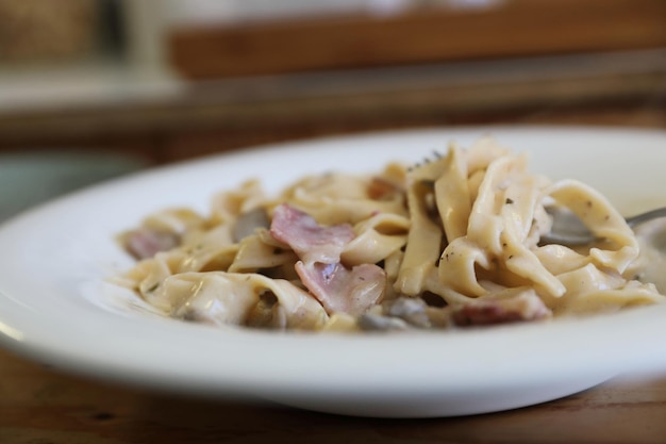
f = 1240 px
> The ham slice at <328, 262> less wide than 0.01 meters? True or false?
false
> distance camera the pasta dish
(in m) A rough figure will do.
~0.42 meters
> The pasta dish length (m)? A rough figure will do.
~0.17 meters
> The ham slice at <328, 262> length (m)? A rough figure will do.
~0.04 meters
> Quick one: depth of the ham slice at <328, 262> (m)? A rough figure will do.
~0.41 meters
